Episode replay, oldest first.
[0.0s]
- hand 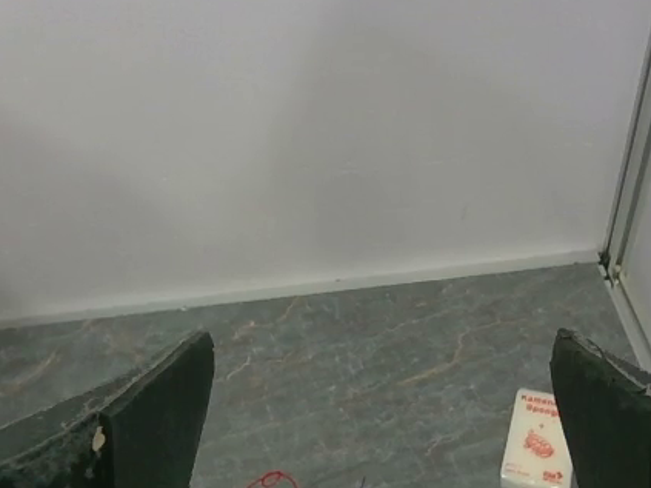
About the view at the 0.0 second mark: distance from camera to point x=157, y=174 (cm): 76
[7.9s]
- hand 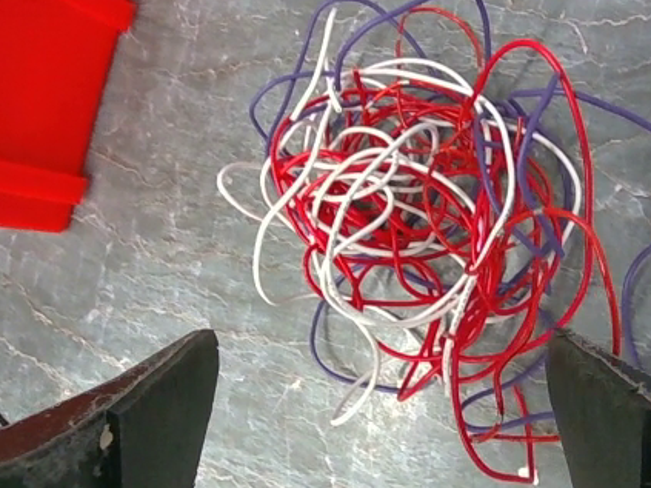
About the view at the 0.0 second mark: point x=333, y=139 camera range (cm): 72
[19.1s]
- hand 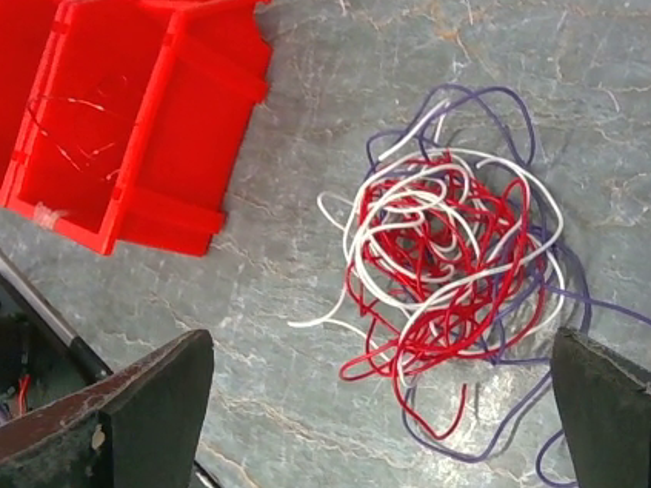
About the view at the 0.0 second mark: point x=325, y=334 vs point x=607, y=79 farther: point x=325, y=334
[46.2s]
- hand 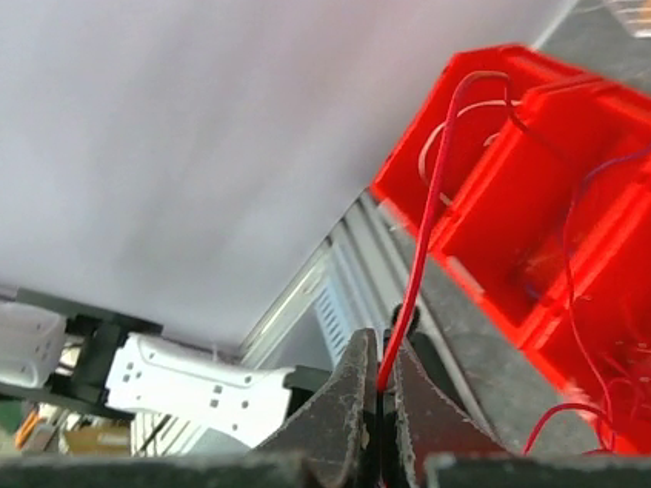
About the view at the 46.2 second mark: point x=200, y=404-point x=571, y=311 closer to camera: point x=571, y=311
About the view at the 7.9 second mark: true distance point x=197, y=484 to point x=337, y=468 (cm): 7
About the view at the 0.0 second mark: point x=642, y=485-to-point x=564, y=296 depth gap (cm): 68
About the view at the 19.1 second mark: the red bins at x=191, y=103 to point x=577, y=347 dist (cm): 29
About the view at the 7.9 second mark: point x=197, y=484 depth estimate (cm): 27
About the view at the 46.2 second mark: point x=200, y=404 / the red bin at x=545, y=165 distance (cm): 30
